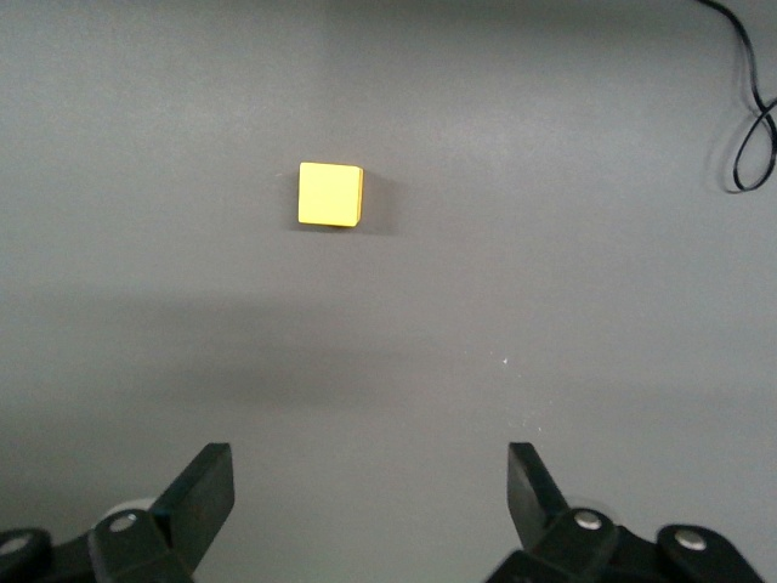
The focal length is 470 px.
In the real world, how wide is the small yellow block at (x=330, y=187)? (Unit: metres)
0.052 metres.
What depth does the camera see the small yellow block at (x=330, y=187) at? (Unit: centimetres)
39.2 centimetres.
